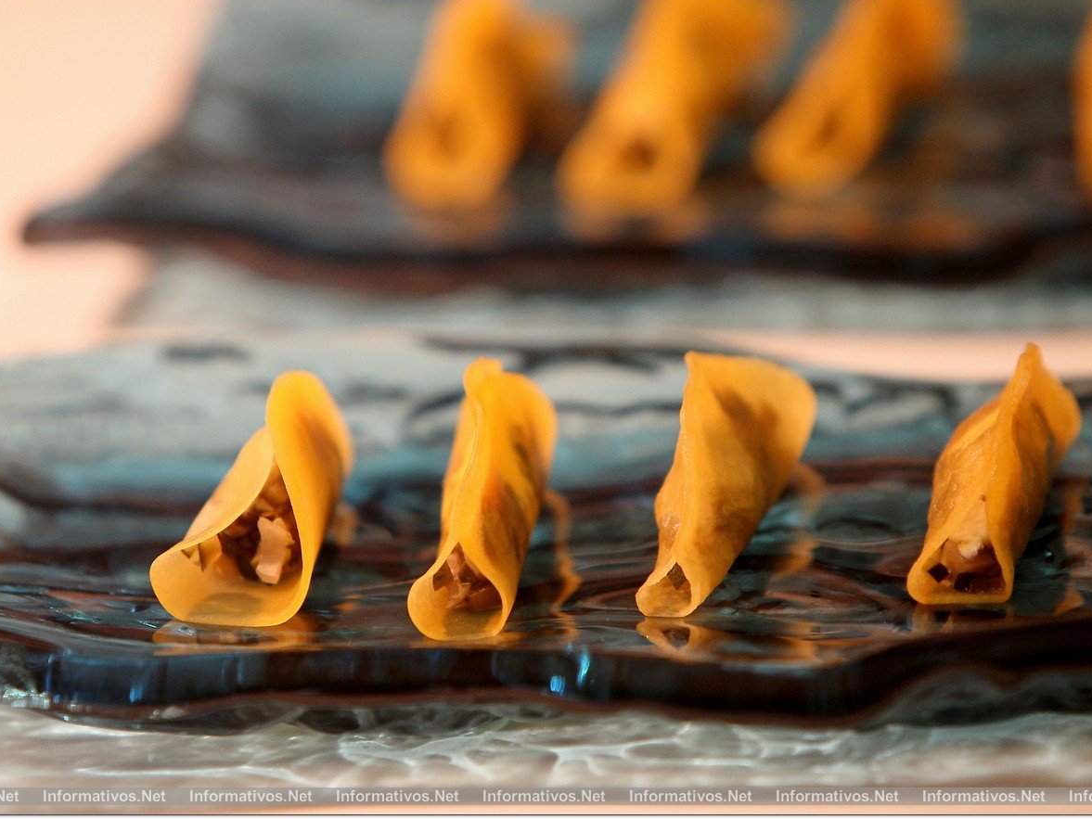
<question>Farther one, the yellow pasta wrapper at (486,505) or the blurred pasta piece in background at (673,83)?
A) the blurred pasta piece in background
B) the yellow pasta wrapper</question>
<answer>A</answer>
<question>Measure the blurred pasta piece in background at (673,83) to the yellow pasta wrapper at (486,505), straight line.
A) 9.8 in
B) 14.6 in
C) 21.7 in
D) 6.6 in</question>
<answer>D</answer>
